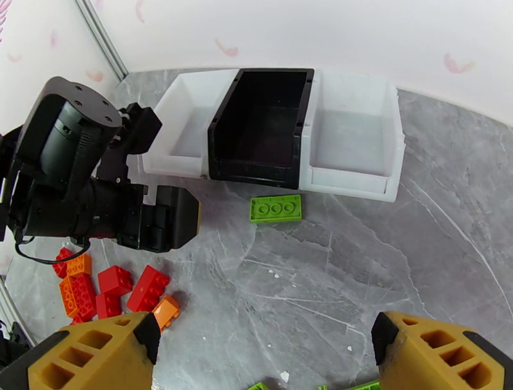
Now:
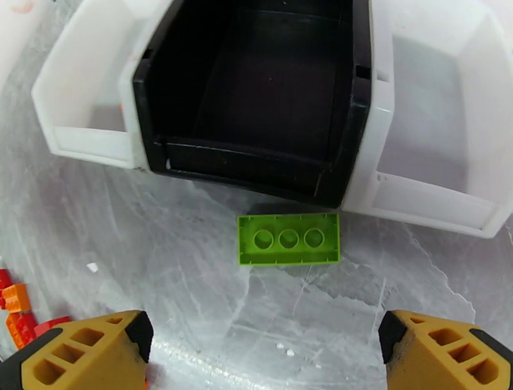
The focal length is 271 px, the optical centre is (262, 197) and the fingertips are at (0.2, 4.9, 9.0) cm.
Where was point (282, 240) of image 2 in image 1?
[272, 209]
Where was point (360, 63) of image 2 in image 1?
[299, 121]
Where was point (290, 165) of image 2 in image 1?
[273, 167]
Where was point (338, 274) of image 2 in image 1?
[303, 229]
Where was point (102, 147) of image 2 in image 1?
[182, 165]
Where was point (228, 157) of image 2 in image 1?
[247, 167]
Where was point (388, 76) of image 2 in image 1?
[310, 124]
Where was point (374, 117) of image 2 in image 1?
[303, 140]
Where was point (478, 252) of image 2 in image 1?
[398, 219]
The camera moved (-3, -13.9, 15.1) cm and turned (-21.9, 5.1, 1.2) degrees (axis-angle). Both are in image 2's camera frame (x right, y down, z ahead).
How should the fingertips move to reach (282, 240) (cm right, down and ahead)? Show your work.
Match in image 1: (272, 209)
Lens distortion: small
Without the rotation = (272, 209) rotated by (21.9, -5.1, -1.2) degrees = (247, 102)
Disparity in y = 102 - 240 = -138 px
Pixels from centre = 102 - 197 = -95 px
Depth = (focal length * move down - pixels from centre * move ahead) / disparity = (271 * (-13.9) - (-95) * 15.1) / (-138) = (-3766.9 - (-1434.5)) / (-138) = -2332.4 / (-138) = 16.9 cm
Right of the camera = (x - centre x) * depth / focal length = (282 - 262) * 16.9 / 271 = 1.2 cm
Down from the camera = (y - centre y) * depth / focal length = (240 - 197) * 16.9 / 271 = 2.7 cm
Offset = (right, down, depth) - fingertips = (1.2, 2.7, 16.9) - (0.2, 4.9, 9.0) = (1.0, -2.2, 7.9) cm
Between the fingers? no
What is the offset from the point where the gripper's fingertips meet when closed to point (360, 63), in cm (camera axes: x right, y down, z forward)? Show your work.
Match in image 1: (299, 121)
Lens distortion: too large to triangulate
Depth: about 10.6 cm
Right of the camera: about 4.5 cm
Down from the camera: about -6.2 cm
Offset = (right, down, depth) - fingertips = (4.5, -6.2, 10.6) - (0.2, 4.9, 9.0) = (4.3, -11.1, 1.6) cm
Between the fingers? no
